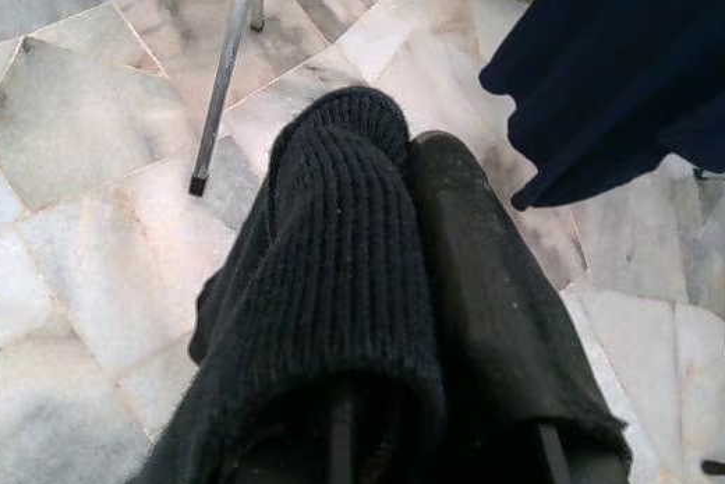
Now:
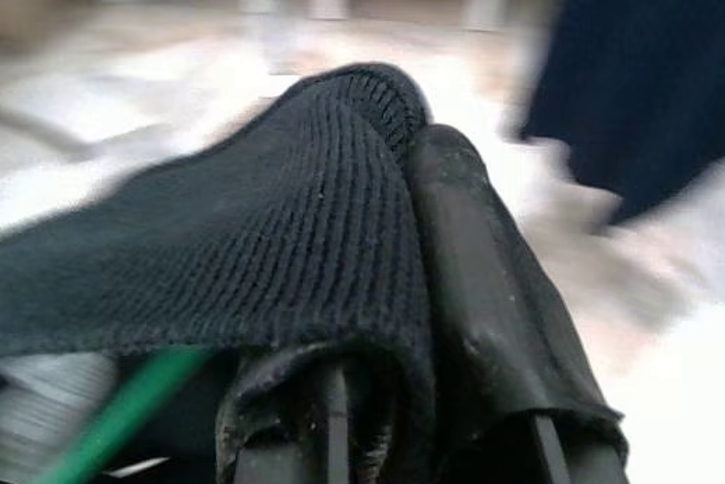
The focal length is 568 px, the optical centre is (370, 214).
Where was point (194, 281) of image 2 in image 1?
on the gripper
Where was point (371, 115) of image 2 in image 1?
on the gripper
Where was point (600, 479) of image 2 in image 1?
on the gripper
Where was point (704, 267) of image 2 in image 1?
[590, 250]
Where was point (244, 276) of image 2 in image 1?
on the gripper
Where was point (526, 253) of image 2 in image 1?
on the gripper
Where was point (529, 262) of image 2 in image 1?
on the gripper
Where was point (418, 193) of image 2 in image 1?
on the gripper
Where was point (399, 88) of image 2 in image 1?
on the gripper
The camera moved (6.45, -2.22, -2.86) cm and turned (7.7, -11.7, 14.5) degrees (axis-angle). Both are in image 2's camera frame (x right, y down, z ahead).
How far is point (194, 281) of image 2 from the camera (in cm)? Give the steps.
In image 1: it moves with the camera, so can't triangulate
Estimated depth ≈ 6.4 cm
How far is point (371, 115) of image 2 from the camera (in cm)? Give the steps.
In image 1: it moves with the camera, so can't triangulate
Estimated depth ≈ 9.5 cm
